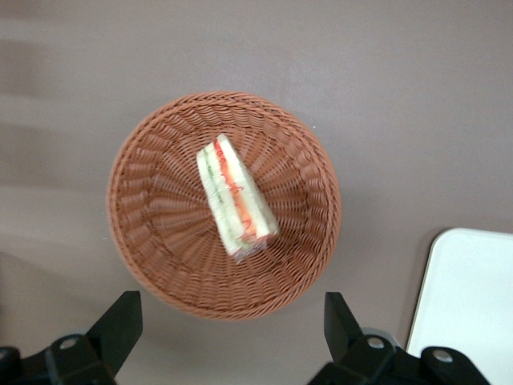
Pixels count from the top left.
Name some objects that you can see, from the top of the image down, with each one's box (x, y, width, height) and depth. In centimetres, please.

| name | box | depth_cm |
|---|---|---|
| brown wicker basket | [107, 91, 234, 228] | 43.7 |
| wrapped sandwich | [196, 134, 83, 128] | 31.8 |
| white tray | [407, 229, 106, 156] | 44.9 |

